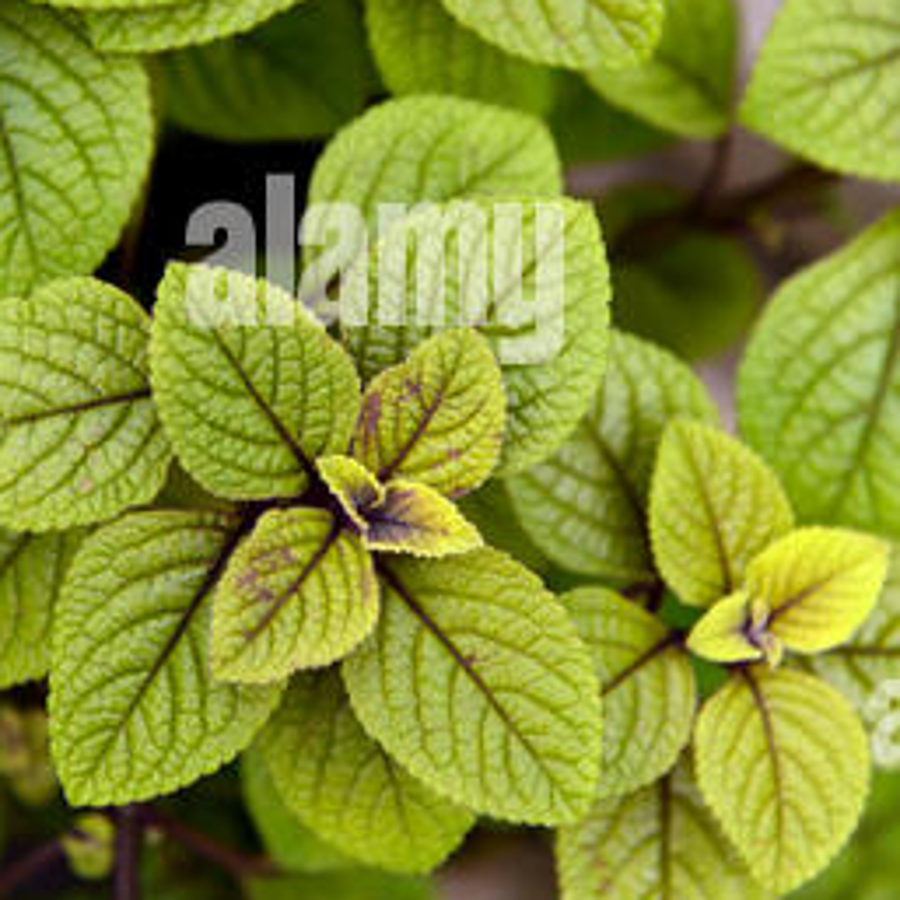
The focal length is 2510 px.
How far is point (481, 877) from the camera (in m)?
0.61
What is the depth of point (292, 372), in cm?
38.0
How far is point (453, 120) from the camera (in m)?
0.41
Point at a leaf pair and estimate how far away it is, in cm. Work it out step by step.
Pixel: (751, 625)
Endpoints: (719, 432), (810, 873)
Size in the image = √((810 - 719)² + (873 - 432)²) = 450 px
True size ≈ 7.3 cm
Depth = focal length × true size / size in the image = 2510 × 7.3 / 450 = 40.7 cm
